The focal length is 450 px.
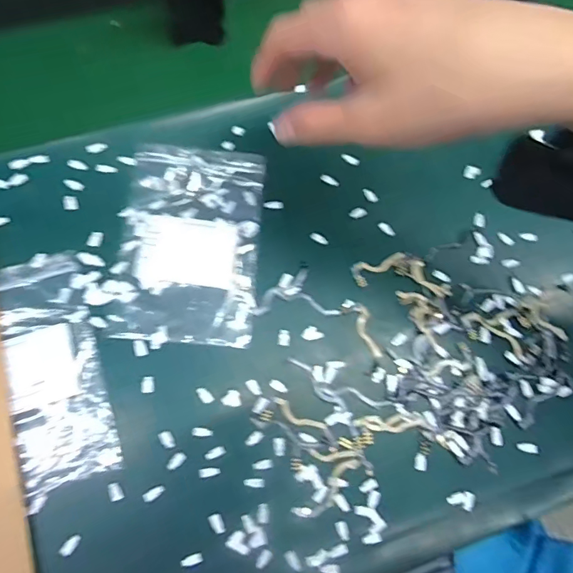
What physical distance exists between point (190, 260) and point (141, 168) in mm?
86

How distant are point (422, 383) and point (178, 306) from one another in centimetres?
18.1

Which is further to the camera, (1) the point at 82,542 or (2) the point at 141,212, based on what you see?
(2) the point at 141,212

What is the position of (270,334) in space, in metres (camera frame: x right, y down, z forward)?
(-0.011, 0.034, 0.324)

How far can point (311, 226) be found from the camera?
0.349 m

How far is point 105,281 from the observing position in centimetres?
32.2

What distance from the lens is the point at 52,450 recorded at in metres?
0.287

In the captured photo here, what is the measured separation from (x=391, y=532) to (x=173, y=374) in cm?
17.5

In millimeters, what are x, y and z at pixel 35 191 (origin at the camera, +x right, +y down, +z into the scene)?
(-190, -72, 333)

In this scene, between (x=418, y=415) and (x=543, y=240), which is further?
(x=543, y=240)

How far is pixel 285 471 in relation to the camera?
11.78 inches

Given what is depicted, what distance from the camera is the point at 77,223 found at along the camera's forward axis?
0.332 meters

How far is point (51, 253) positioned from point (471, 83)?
0.290m

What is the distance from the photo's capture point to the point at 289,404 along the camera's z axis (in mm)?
312

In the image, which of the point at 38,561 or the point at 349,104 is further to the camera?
the point at 38,561

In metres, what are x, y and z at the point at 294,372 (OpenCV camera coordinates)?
(0.005, 0.061, 0.318)

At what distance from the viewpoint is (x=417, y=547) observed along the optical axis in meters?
0.297

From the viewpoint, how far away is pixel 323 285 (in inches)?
13.26

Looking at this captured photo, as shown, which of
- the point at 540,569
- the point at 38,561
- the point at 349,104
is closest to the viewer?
the point at 349,104

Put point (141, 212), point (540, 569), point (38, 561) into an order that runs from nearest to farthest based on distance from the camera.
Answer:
1. point (38, 561)
2. point (141, 212)
3. point (540, 569)

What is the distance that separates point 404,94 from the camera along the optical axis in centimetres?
19.4

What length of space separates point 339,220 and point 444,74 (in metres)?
0.175

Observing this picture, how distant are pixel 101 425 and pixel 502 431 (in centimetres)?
27.2
